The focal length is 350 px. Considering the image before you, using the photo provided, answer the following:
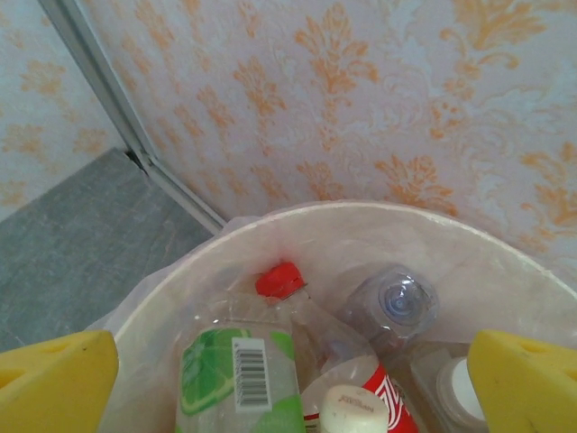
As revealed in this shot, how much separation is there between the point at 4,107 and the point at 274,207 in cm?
39.1

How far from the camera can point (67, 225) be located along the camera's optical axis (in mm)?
542

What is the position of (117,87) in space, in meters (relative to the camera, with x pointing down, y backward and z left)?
(-0.190, -0.529, 0.264)

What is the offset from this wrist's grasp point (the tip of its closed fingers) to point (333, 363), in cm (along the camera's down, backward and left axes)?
(5.4, -11.5, -2.4)

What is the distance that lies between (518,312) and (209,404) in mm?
171

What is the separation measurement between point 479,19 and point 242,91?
19.8 centimetres

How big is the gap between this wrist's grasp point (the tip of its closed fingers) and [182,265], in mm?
101

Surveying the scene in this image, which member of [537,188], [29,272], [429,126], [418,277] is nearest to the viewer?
[537,188]

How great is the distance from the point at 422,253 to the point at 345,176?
0.276 ft

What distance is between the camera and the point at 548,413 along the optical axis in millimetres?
67

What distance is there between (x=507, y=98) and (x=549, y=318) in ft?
0.383

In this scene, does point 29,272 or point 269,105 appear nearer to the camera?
point 269,105

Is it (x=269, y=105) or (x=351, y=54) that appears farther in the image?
(x=269, y=105)

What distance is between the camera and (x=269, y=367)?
0.564 feet

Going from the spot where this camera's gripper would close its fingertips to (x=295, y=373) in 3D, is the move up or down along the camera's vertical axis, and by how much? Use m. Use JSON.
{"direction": "down", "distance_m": 0.048}

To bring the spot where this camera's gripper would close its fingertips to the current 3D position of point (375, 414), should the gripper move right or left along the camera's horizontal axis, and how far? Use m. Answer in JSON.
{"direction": "right", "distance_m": 0.038}

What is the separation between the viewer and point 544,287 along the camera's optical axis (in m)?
0.177

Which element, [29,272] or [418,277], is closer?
[418,277]

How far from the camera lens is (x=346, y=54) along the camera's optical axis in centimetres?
19.2

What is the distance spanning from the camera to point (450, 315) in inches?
9.33

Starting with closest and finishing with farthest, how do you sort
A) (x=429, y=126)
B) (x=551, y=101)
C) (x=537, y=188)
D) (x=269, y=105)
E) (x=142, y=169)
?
1. (x=551, y=101)
2. (x=537, y=188)
3. (x=429, y=126)
4. (x=269, y=105)
5. (x=142, y=169)

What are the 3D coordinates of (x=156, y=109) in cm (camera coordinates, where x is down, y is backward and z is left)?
(-14.5, -49.0, 19.0)

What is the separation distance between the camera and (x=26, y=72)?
0.463 meters

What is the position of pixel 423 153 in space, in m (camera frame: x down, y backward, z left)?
(-0.034, -0.201, -0.075)

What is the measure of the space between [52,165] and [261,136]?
42.9 centimetres

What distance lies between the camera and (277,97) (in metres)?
0.267

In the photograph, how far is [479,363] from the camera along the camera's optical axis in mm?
90
